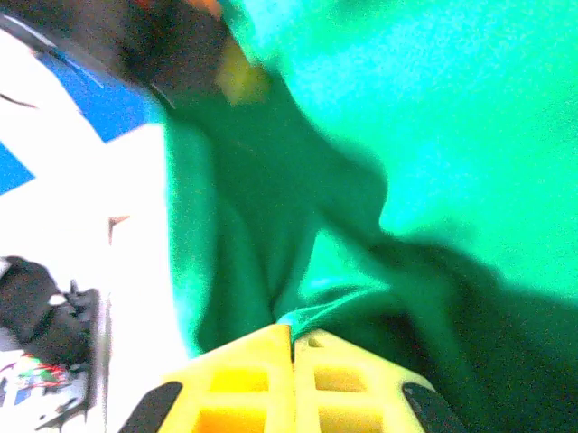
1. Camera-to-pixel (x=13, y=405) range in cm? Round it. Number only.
43
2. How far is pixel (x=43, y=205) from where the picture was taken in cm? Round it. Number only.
66
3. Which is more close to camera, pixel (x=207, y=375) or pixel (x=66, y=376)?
pixel (x=207, y=375)
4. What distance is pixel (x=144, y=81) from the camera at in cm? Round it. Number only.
20
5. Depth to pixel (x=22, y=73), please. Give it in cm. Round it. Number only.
54
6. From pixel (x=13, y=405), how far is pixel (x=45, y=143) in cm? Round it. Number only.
41
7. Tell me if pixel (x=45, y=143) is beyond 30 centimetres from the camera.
yep
